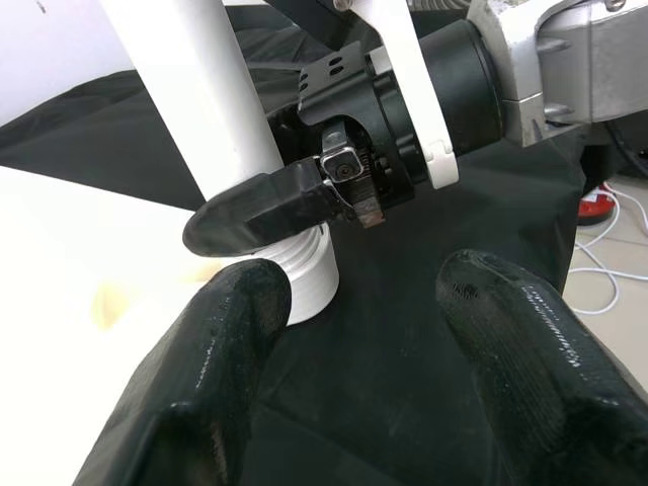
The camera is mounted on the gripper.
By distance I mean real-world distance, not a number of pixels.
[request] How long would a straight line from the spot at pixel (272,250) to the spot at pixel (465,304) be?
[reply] 96 mm
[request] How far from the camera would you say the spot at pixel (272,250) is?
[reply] 168 mm
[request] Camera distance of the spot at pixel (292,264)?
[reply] 183 mm
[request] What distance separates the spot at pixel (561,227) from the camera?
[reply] 241 mm
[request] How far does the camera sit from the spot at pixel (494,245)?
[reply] 238 mm
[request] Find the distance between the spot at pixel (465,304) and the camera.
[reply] 87 mm
